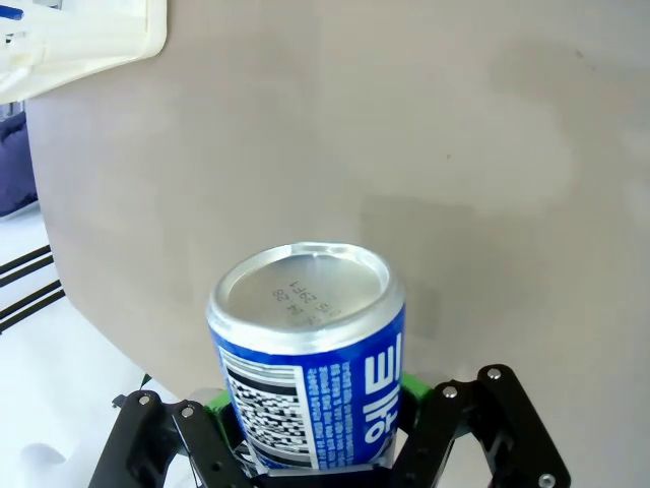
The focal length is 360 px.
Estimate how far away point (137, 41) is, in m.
0.18
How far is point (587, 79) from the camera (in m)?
0.10
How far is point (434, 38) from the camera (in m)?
0.13
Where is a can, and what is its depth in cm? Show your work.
Position in the image: (306, 315)
Endpoints: (218, 355), (401, 355)
Size in the image = 401 - 218 = 183 px
Physical size ≈ 5.0 cm
Distance from the camera = focal length * physical size / size in the image = 360 * 5.0 / 183 = 9.8 cm
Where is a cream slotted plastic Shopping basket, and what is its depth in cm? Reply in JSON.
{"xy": [59, 41], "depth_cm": 13.9}
